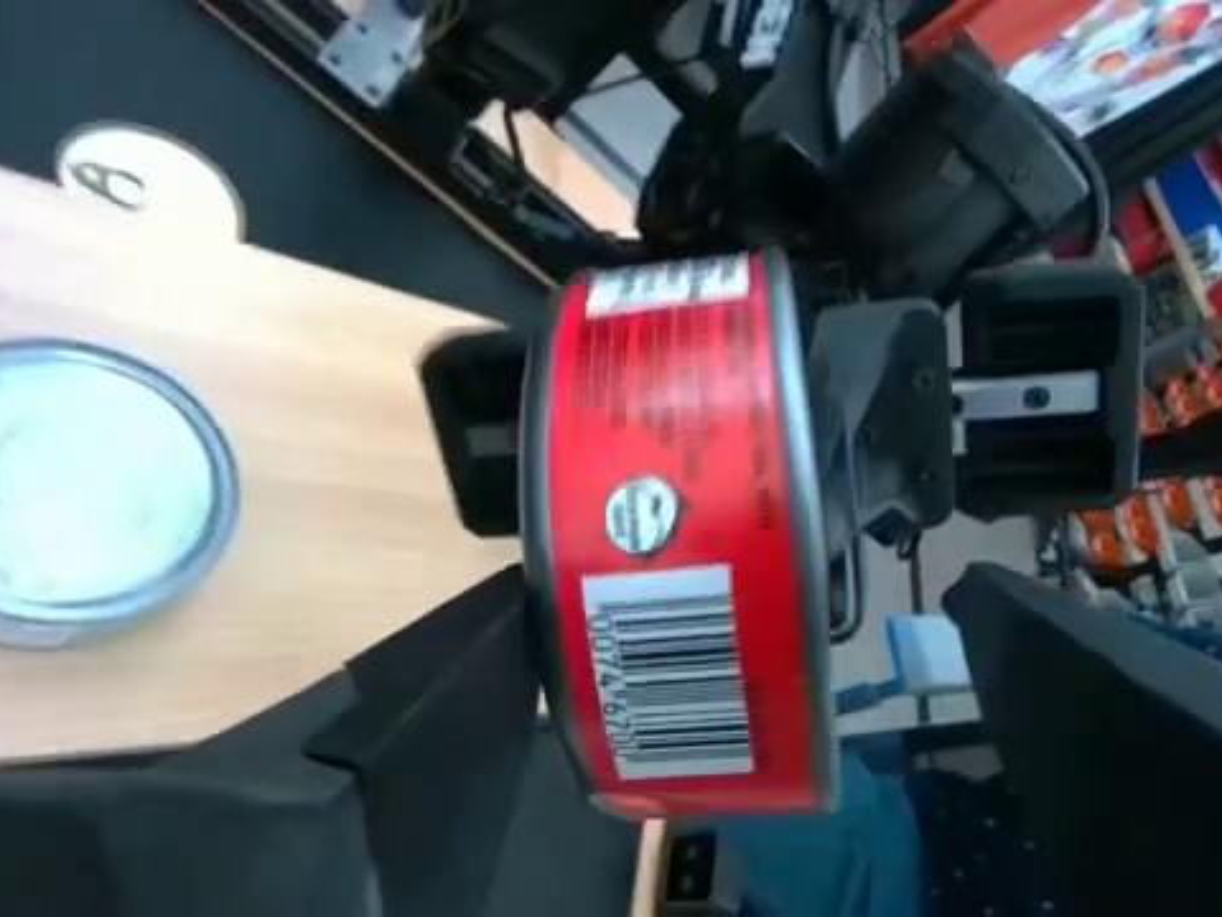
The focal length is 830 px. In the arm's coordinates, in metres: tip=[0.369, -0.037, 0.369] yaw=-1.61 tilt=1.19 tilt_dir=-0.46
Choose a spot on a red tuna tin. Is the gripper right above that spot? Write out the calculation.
Red tuna tin: pixel (683, 510)
Where the gripper would land: (163, 872)
Offset right in the picture ~ -0.024 m, after correcting for the viewing angle (in raw pixels, the point is right of the landing spot)
Offset up in the picture ~ 0.000 m
Picture right, in the arm's axes = (cos(yaw), sin(yaw)) = (cos(-1.61), sin(-1.61)) = (-0.039, -0.999)
Picture up, in the arm's axes = (-sin(yaw), cos(yaw)) = (0.999, -0.039)
Move = offset right * picture right + offset up * picture up = -0.024 * (-0.039, -0.999) + 0.000 * (0.999, -0.039) = (0.001, 0.024) m
Target = tip + move = (0.369, -0.037) + (0.001, 0.024) = (0.370, -0.013) m
Distance to move = sqrt(0.001**2 + 0.024**2) = 0.024 m
Lined up (within 0.02 m)? 0.024 >= 0.02, so no
